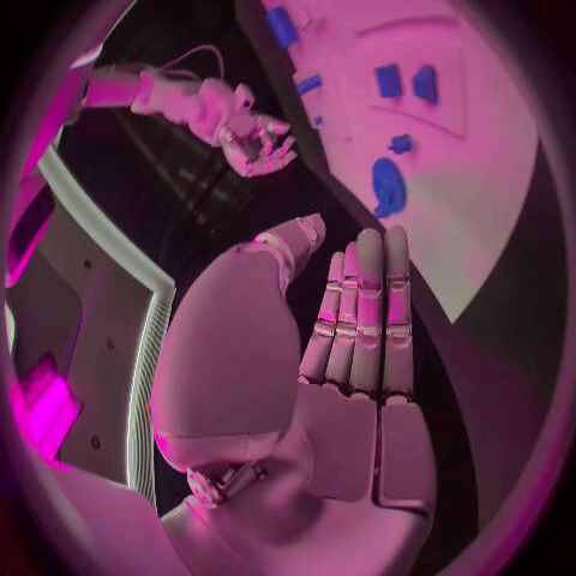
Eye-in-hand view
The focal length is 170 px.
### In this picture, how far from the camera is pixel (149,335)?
105.6 cm

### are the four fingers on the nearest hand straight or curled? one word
Straight

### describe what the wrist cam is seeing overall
A robot hand with a big thumb section and segmented fingers fills the foreground, with a second robot arm and hand at upper left. At upper right there's a pale surface with several blue objects on it. The whole view has a strong pink-magenta tint and dark rounded edges.

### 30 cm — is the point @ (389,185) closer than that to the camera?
yes

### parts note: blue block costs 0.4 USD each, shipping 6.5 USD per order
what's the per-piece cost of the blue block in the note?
0.4 USD each

